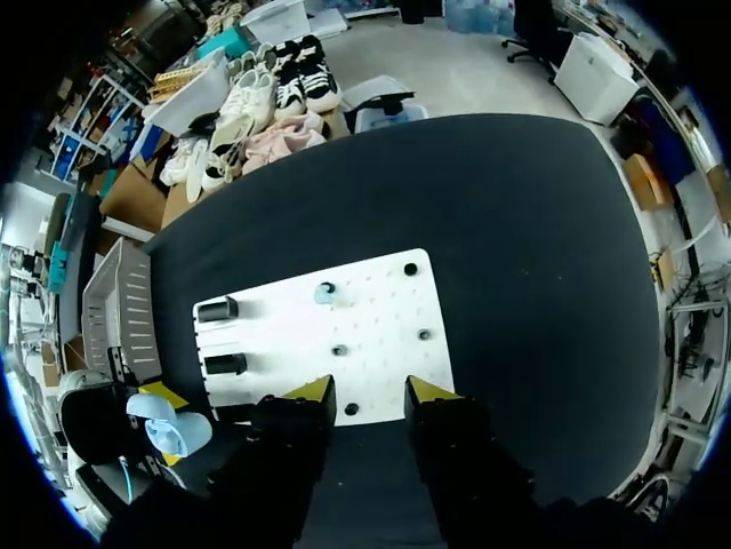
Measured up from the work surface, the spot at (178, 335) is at 0.0 cm.
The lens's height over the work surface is 23.1 cm.
